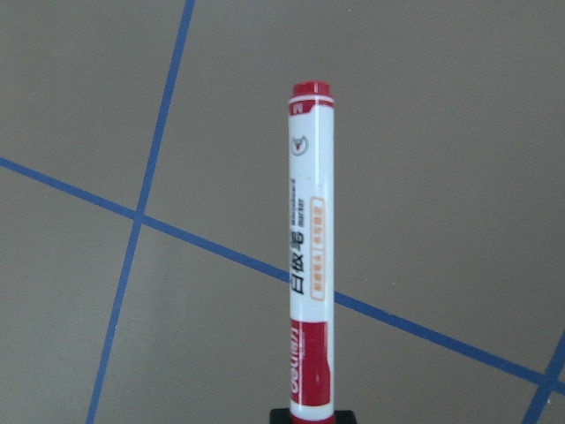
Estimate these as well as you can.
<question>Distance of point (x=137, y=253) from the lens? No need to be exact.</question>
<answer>Around 44 cm.</answer>
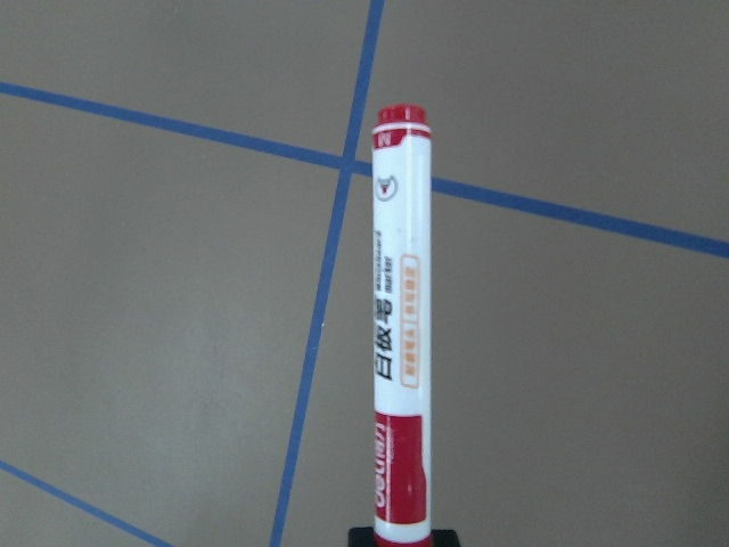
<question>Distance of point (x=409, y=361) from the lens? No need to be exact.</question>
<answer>Around 12 cm.</answer>
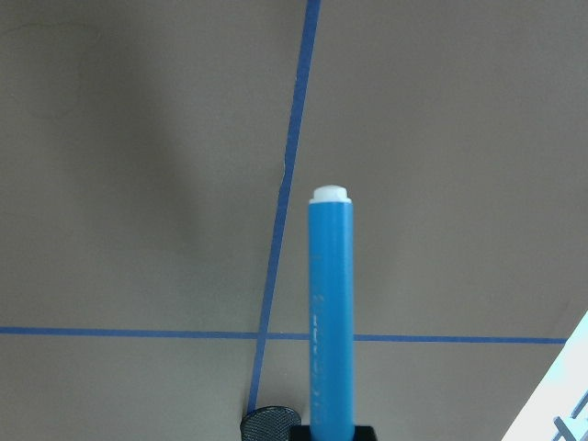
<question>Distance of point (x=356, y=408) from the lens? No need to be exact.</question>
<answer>Around 59 cm.</answer>
